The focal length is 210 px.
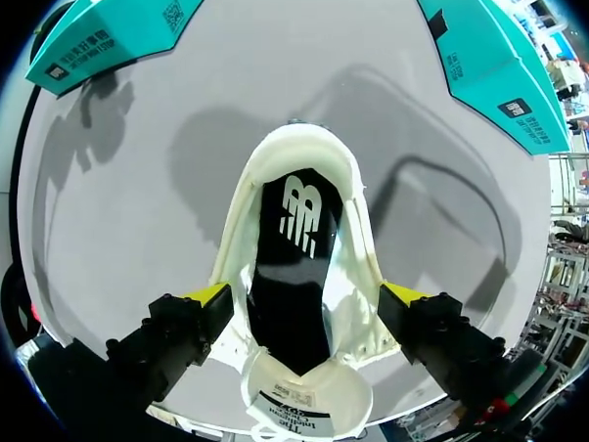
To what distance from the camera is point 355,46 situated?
0.607 ft

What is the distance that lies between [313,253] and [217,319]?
3.43 inches

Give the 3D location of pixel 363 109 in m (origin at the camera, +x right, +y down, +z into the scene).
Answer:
(0.074, -0.122, 0.194)

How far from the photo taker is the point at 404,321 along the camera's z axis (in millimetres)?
71

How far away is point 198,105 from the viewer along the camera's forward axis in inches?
7.15

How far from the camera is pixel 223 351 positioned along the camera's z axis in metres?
0.101

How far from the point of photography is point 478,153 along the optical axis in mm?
209

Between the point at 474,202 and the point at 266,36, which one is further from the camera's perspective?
the point at 474,202

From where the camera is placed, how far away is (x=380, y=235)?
20.7 cm

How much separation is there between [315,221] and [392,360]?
0.824ft

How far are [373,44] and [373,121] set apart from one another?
0.420ft

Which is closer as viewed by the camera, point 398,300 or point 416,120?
point 398,300

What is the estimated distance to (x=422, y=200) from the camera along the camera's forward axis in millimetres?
207

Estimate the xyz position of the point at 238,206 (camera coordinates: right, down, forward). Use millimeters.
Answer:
(-32, -8, 117)

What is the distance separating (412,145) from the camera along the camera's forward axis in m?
0.201

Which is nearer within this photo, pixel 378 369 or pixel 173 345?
pixel 173 345

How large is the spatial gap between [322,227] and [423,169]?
6.05 inches
